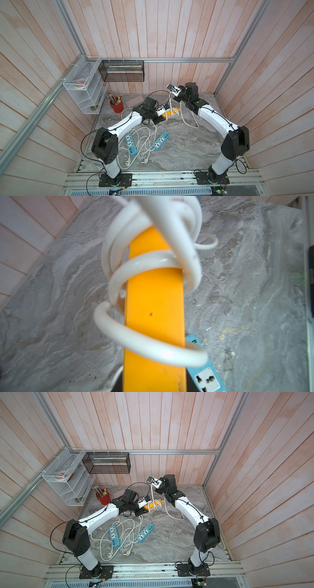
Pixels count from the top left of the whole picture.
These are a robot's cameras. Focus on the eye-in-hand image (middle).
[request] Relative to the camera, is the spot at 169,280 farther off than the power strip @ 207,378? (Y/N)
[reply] N
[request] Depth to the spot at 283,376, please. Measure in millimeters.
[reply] About 221 millimeters
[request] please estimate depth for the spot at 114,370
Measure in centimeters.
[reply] About 23.0 centimeters
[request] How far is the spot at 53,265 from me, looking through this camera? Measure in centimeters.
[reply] About 31.6 centimeters
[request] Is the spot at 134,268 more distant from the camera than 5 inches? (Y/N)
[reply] N
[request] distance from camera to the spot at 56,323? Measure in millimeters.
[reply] About 264 millimeters
